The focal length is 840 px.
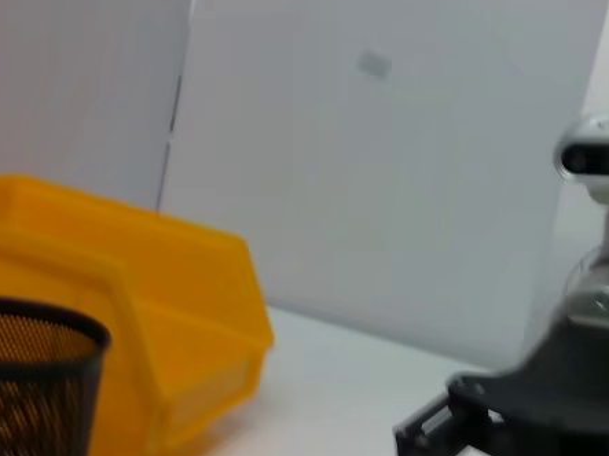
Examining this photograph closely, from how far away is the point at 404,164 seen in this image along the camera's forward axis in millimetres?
828

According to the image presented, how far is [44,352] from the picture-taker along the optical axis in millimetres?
388

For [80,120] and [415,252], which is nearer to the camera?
[80,120]

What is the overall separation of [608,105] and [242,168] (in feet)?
5.66

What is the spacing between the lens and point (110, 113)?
0.77 metres

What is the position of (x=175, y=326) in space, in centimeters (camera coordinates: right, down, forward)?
(-8.5, 6.5, 55.9)

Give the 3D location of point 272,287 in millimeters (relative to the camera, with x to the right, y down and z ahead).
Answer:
(-33, 63, 878)

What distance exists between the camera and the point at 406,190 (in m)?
0.83

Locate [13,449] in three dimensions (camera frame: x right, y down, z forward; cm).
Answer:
(-11.0, 8.4, 32.4)

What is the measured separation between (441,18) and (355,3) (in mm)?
86

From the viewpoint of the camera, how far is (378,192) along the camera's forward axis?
83.7 centimetres

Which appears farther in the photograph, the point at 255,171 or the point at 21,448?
the point at 255,171

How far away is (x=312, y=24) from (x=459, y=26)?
0.475 ft

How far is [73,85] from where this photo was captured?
2.315 feet

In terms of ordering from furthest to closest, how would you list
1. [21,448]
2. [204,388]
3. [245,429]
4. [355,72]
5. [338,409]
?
1. [355,72]
2. [338,409]
3. [245,429]
4. [204,388]
5. [21,448]

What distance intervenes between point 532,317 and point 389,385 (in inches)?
8.09

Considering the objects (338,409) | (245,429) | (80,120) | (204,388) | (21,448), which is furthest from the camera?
(80,120)

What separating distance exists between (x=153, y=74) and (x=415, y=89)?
0.26 meters

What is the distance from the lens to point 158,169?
882 mm

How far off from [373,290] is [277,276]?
0.337ft

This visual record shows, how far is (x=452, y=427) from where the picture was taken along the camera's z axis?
1.171ft

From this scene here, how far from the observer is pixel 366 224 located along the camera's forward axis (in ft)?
2.77

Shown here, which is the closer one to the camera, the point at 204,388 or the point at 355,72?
the point at 204,388
